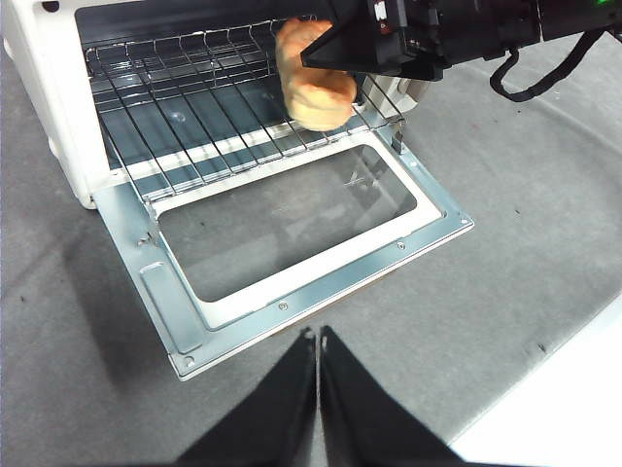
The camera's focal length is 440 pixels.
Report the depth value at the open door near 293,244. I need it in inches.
Approximately 16.1 in.

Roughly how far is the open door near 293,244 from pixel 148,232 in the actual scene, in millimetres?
They're about 131 mm apart.

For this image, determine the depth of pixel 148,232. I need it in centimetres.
Maybe 32.8 cm.

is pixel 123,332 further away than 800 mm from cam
No

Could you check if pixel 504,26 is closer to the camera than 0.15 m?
No

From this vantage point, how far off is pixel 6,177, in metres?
Pixel 6,177 sits about 0.376 m away.

